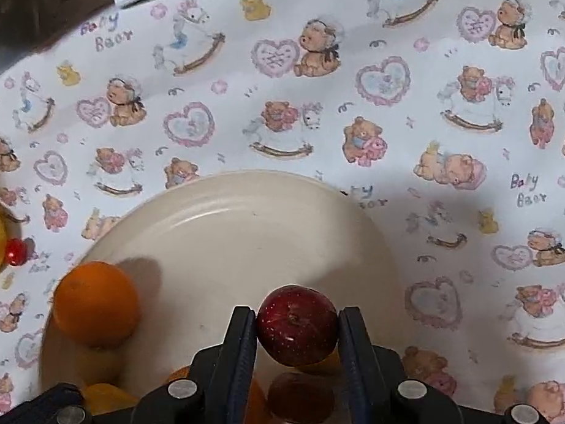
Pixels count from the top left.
Question: Viewed from the camera, which direction does the larger orange at (94, 303) move if it trades places with the small dark red apple at (295, 320): left or right?
Answer: Right.

Question: To stack the larger orange at (94, 303) on top of the small dark red apple at (295, 320), which way across the picture must the larger orange at (94, 303) be moved, left or right?
Answer: Right.

Question: If the arm drove the camera straight at either of the small dark red apple at (295, 320) or the larger orange at (94, 303) at the same speed, which would leave more time to stop before impact?
Answer: The larger orange.

Question: Would a stick that only spans the distance from the camera to the small dark red apple at (295, 320) be long enough to touch the larger orange at (94, 303) from the camera?
Answer: No.

